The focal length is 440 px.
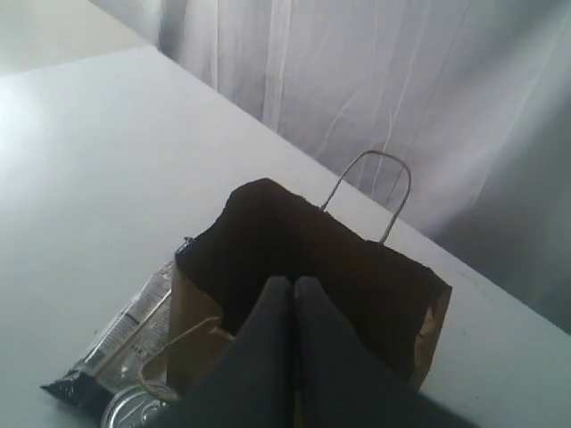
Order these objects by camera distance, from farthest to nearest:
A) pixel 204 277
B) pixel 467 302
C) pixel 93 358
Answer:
1. pixel 467 302
2. pixel 93 358
3. pixel 204 277

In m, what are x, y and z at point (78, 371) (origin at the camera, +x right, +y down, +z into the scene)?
(-0.247, 0.212, 0.532)

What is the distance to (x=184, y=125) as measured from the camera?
99.4 centimetres

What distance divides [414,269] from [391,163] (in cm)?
58.9

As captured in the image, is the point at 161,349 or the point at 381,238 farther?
the point at 381,238

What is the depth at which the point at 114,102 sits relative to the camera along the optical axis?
1.020 m

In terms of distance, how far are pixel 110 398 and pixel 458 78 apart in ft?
2.397

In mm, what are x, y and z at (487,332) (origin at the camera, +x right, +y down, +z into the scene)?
(314, 213, 687)

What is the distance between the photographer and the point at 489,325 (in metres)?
0.697

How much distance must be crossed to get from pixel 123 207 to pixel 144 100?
372 millimetres

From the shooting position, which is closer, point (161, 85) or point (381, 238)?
point (381, 238)

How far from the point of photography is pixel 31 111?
3.089 ft

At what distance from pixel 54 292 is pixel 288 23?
0.763m

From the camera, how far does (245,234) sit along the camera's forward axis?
46.7 cm

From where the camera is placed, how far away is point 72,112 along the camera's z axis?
0.963 meters

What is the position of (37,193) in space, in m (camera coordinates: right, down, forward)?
(-0.425, -0.003, 0.763)

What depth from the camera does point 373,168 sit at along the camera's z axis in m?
1.002

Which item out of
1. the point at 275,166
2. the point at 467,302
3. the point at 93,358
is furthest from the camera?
the point at 275,166

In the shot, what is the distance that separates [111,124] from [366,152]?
0.563 meters

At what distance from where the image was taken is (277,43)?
1.095 meters

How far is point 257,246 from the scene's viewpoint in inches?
19.29

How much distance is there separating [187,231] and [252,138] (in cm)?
32.5

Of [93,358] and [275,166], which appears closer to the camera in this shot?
[93,358]
